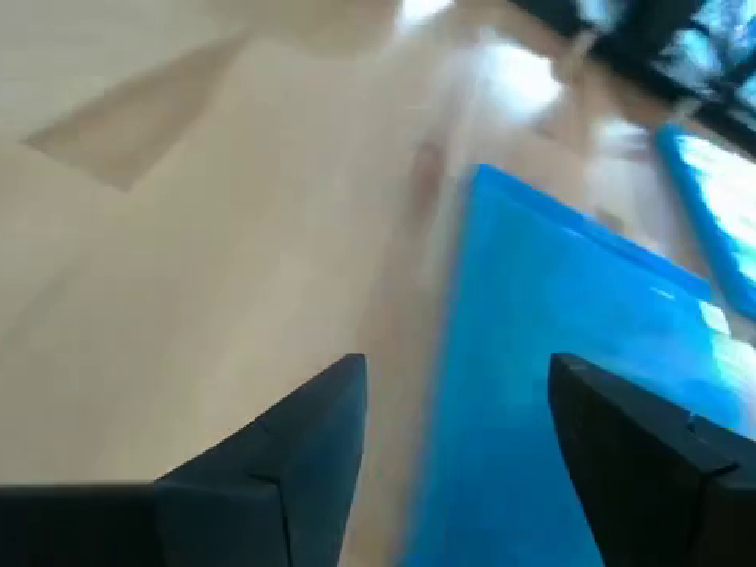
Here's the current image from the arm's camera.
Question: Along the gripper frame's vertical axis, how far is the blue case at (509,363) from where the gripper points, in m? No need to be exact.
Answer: Move 0.03 meters down.

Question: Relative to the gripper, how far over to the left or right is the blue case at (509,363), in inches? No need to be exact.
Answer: 1 inch right.

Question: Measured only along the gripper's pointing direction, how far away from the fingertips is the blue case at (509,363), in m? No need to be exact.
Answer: 0.07 meters.

